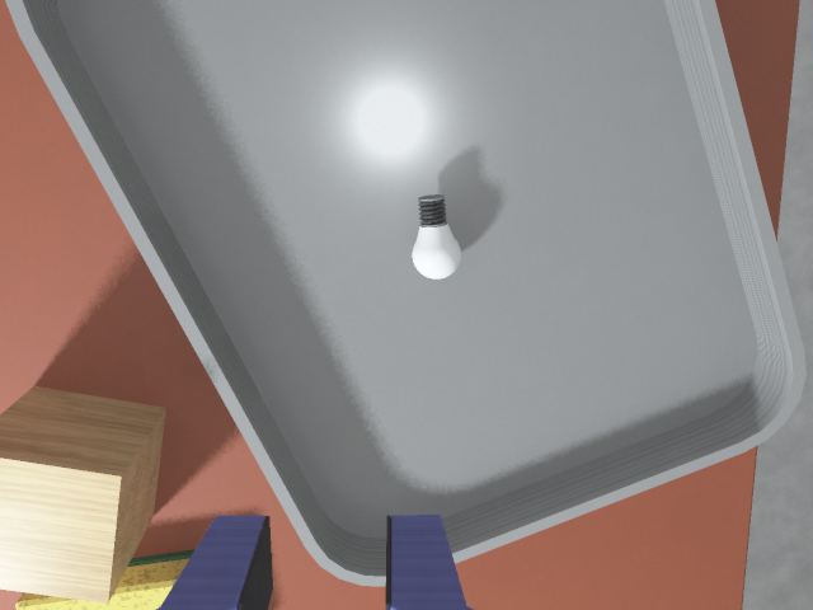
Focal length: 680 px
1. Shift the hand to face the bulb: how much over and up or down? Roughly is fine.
right: 1 inch, up: 1 inch
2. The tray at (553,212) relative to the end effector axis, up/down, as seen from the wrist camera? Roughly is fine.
up: 1 inch
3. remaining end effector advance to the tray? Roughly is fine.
around 8 inches
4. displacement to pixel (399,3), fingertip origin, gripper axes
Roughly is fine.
right: 1 inch, up: 4 inches, forward: 8 inches
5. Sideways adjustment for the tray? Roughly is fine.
right: 3 inches
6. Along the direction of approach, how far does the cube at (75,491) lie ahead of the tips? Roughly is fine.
around 6 inches
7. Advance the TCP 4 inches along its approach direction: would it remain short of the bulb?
yes
